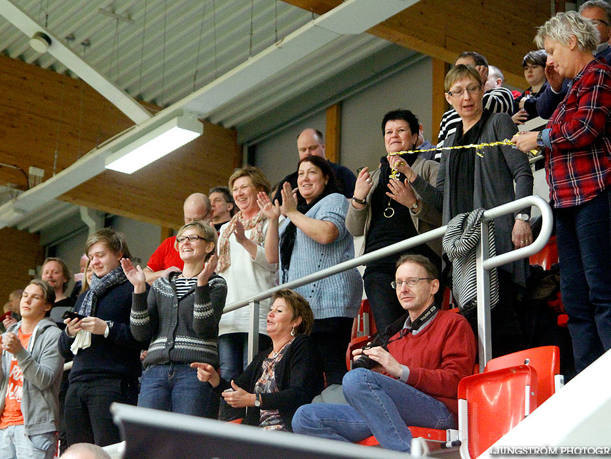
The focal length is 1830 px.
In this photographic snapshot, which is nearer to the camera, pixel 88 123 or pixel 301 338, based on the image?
pixel 301 338

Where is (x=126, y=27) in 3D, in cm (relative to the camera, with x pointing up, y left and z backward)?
(198, 176, -1789)

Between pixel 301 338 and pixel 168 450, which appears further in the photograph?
pixel 301 338

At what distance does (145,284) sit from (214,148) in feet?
42.0

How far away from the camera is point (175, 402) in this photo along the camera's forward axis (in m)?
7.55

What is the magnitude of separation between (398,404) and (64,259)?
70.6 feet

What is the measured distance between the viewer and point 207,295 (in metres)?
7.68

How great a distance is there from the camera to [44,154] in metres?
18.9

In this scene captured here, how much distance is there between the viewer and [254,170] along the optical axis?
9351mm

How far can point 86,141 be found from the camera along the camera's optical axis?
1920 centimetres

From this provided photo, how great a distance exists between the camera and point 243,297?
885cm

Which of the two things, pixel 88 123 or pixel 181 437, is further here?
pixel 88 123

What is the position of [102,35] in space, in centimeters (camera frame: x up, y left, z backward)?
(194, 203, -1829)

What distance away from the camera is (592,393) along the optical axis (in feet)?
14.7

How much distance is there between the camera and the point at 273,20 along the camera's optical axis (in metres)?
17.3

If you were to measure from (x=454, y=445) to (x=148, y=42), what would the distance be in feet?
42.2

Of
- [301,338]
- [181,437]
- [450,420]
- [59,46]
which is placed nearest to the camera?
[181,437]

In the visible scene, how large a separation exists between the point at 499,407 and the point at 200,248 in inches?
107

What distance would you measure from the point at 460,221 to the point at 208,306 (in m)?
1.55

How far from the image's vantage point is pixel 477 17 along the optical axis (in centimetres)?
1406

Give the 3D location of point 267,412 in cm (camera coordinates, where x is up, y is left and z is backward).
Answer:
(-73, 15, -727)

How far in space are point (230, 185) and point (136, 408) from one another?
7143mm

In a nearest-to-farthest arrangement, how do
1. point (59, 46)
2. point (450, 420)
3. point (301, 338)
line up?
point (450, 420)
point (301, 338)
point (59, 46)
